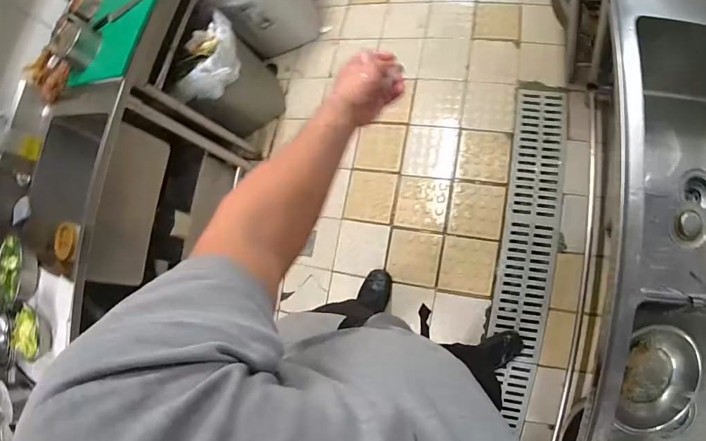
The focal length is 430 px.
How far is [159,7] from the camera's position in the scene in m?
1.224

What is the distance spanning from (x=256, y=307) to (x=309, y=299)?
1.518 metres

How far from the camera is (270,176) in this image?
402 millimetres

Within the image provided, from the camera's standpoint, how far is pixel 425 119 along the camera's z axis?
173.6 centimetres

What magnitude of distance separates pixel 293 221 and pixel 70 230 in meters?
1.512

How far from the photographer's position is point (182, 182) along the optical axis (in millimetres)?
1624

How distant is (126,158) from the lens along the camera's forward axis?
122.3 cm

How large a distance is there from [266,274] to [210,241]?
0.201 ft

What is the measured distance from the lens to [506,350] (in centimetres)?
143.4

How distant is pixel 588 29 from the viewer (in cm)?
126.5

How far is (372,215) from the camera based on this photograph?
1741 mm

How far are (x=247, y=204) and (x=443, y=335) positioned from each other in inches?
52.59

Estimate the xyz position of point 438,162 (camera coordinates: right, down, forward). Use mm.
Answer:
(346, -234, 1691)

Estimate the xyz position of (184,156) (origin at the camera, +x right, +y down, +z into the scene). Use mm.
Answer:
(-667, -244, 1567)

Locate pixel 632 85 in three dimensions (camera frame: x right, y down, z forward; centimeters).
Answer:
(47.7, -22.7, 58.3)

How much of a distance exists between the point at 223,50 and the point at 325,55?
0.718 metres

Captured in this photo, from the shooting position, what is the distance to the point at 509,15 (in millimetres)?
1719

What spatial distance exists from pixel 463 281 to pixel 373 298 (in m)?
0.361
